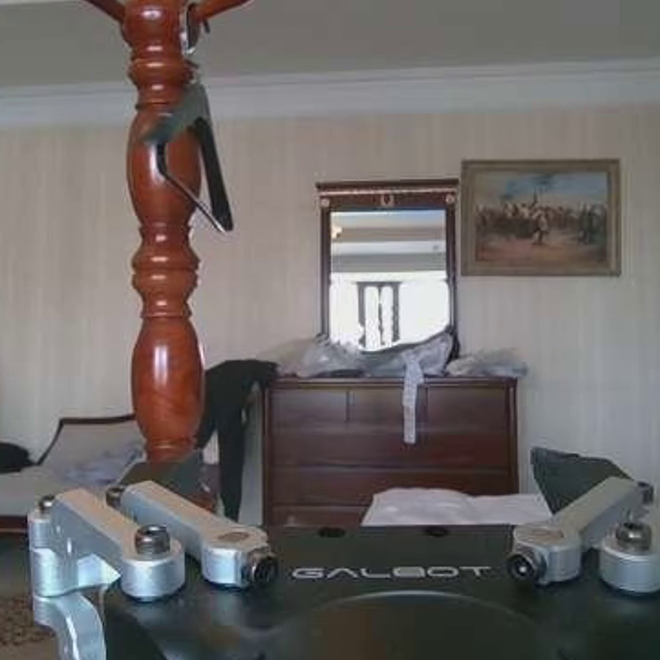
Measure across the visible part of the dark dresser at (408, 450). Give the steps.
Physical size ≈ 115.4 cm
Edges: (263, 452), (515, 449)
Size in the image = √((515 - 263)² + (452 - 449)²) = 252 px
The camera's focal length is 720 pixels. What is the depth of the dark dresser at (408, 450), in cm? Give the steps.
Depth = focal length × physical size / size in the image = 720 × 115.4 / 252 = 329.7 cm
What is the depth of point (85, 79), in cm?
397.3
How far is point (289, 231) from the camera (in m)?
3.92
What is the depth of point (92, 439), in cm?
379.3
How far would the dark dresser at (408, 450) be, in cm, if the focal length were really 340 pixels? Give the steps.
Depth = focal length × physical size / size in the image = 340 × 115.4 / 252 = 155.7 cm
